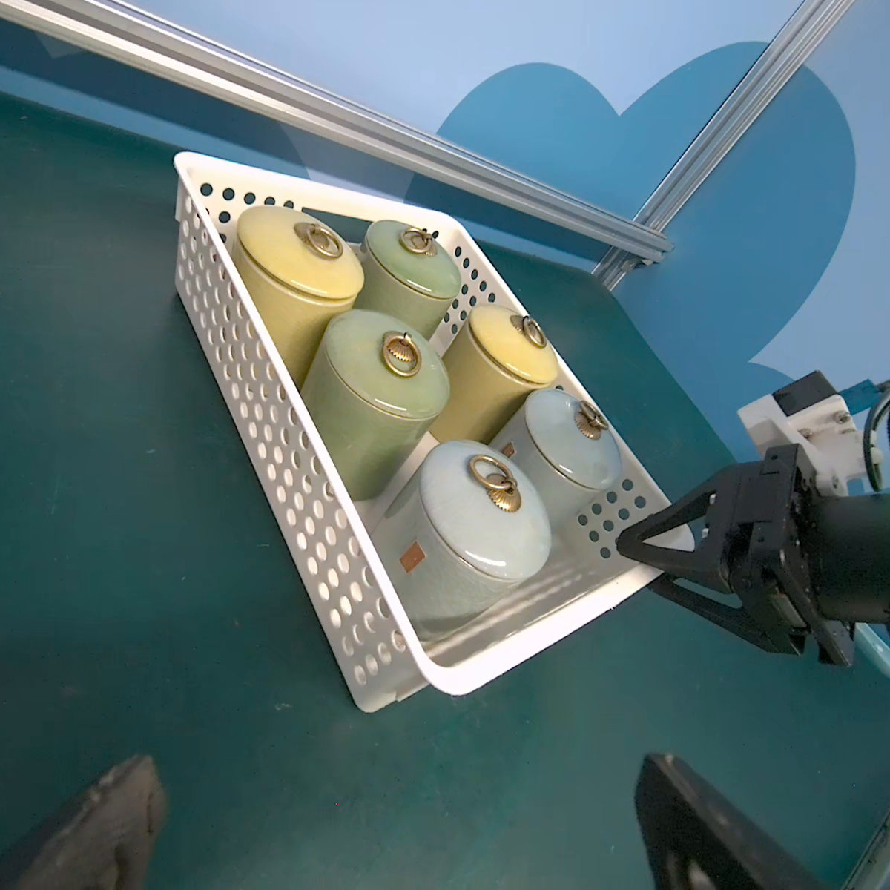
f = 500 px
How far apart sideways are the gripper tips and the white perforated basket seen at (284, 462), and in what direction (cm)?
left 6.2cm
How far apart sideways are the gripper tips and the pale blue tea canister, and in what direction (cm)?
right 10.1cm
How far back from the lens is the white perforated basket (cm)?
about 26.0cm
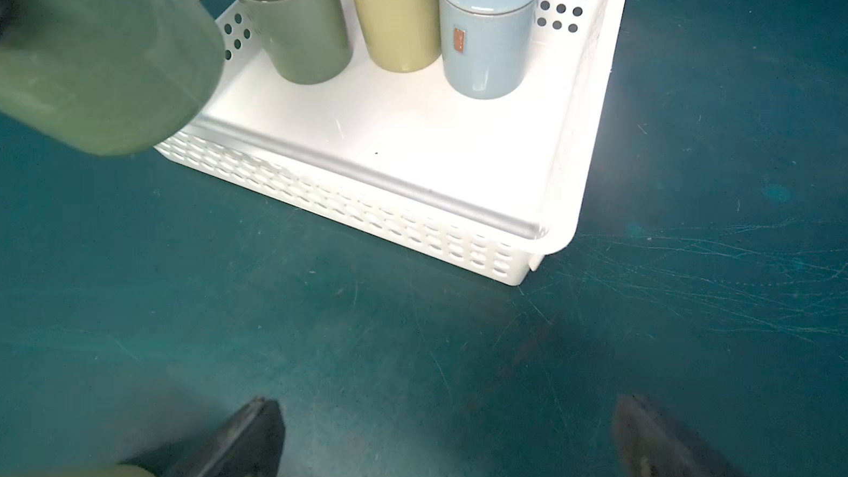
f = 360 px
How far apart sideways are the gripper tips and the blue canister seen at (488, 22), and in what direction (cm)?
right 3.2cm
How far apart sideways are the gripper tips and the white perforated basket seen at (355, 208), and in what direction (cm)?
left 6.1cm
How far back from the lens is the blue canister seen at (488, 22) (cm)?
about 26.8cm
